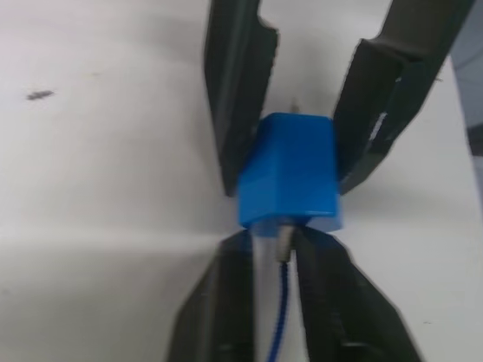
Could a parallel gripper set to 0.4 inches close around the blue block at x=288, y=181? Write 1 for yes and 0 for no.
0
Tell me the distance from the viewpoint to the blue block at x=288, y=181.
Roughly 0.085 metres
